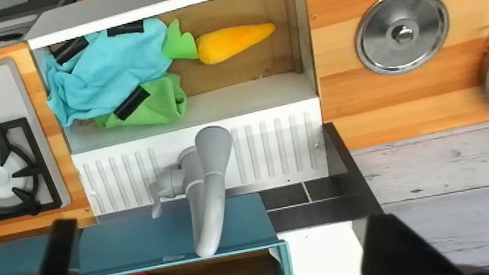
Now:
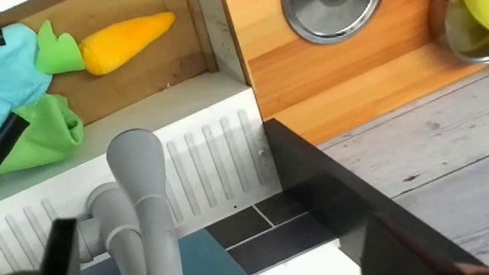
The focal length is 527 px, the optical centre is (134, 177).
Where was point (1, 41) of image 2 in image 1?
[141, 29]
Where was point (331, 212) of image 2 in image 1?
[352, 202]
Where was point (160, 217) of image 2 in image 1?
[217, 186]
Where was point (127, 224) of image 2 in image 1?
[201, 180]
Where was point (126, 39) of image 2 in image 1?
[232, 41]
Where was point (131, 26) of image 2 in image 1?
[238, 31]
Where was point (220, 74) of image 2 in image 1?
[301, 76]
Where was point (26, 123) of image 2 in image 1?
[148, 94]
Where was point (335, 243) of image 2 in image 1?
[349, 224]
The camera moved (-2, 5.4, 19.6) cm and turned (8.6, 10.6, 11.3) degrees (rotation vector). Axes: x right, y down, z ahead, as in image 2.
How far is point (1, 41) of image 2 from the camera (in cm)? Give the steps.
Same point in image 1: (141, 29)
Lens distortion: small
With the camera's turn undone = (141, 29) rotated by (-8.6, -10.6, -11.3) degrees = (23, 120)
Parallax in y = 120 − 41 = 79 px
Pixels from centre = 120 − 177 = -57 px
Depth = (focal length × move down − pixels from centre × move ahead) ÷ parallax = (527 × 5.4 − (-57) × 19.6) ÷ 79 = (2845.8 − (-1117.2)) ÷ 79 = 3963 ÷ 79 = 50.2 cm
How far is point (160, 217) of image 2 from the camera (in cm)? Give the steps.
Same point in image 1: (217, 186)
Lens distortion: small
With the camera's turn undone = (217, 186) rotated by (-8.6, -10.6, -11.3) degrees = (128, 258)
Parallax in y = 258 − 217 = 41 px
Pixels from centre = 258 − 177 = 81 px
Depth = (focal length × move down − pixels from centre × move ahead) ÷ parallax = (527 × 5.4 − 81 × 19.6) ÷ 41 = (2845.8 − 1587.6) ÷ 41 = 1258.2 ÷ 41 = 30.7 cm
